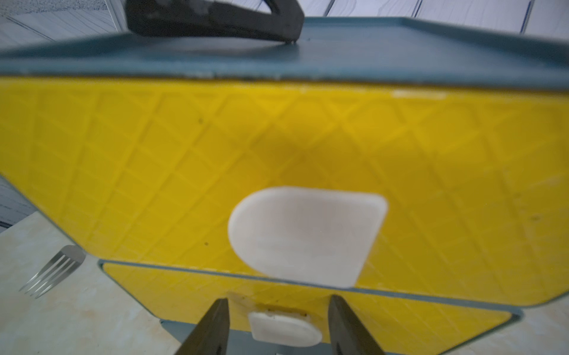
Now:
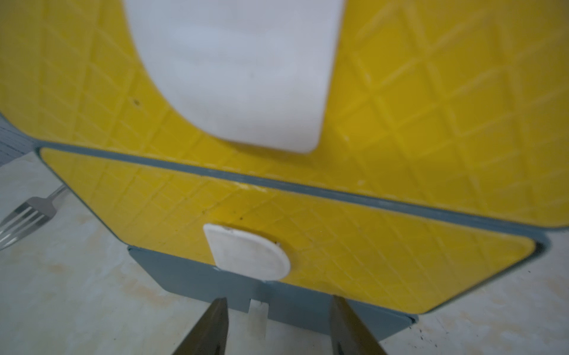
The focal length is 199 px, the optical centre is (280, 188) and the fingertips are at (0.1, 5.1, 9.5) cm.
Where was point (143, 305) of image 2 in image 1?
[169, 348]
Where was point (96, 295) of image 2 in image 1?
[126, 339]
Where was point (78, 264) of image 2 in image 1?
[108, 309]
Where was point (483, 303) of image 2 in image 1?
[490, 345]
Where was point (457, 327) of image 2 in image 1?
out of view
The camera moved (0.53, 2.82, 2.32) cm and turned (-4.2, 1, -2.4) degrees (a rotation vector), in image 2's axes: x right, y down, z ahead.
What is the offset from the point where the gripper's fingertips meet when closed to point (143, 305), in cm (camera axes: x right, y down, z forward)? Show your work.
Match in image 1: (169, 348)
Lens distortion: small
Corrected for the turn = (169, 348) rotated by (4.2, -1, 2.4) degrees = (164, 322)
Parallax in x = 164 - 143 = 21 px
Pixels from centre = 164 - 280 = -116 px
Depth = (focal length * move right - pixels from centre * move ahead) / parallax = (199 * 0.53 - (-116) * 2.32) / 21 = (105.47 - (-269.12)) / 21 = 374.59 / 21 = 17.8 cm
Right of the camera: about -12.3 cm
Down from the camera: about 9.8 cm
From the fingertips = (right, down, depth) - fingertips = (-12.3, 9.8, 17.8) - (0.1, 5.1, 9.5) = (-12.4, 4.7, 8.3) cm
Would the fingertips close on that exact spot? no
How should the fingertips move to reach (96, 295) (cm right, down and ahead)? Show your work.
Match in image 1: (126, 339)
Lens distortion: small
Corrected for the turn = (126, 339) rotated by (4.2, -1, 2.4) degrees = (123, 313)
Parallax in x = 123 - 96 = 27 px
Pixels from centre = 123 - 280 = -157 px
Depth = (focal length * move right - pixels from centre * move ahead) / parallax = (199 * 0.53 - (-157) * 2.32) / 27 = (105.47 - (-364.24)) / 27 = 469.71 / 27 = 17.4 cm
Right of the camera: about -16.2 cm
Down from the camera: about 8.7 cm
From the fingertips = (right, down, depth) - fingertips = (-16.2, 8.7, 17.4) - (0.1, 5.1, 9.5) = (-16.3, 3.6, 7.9) cm
Would the fingertips close on that exact spot? no
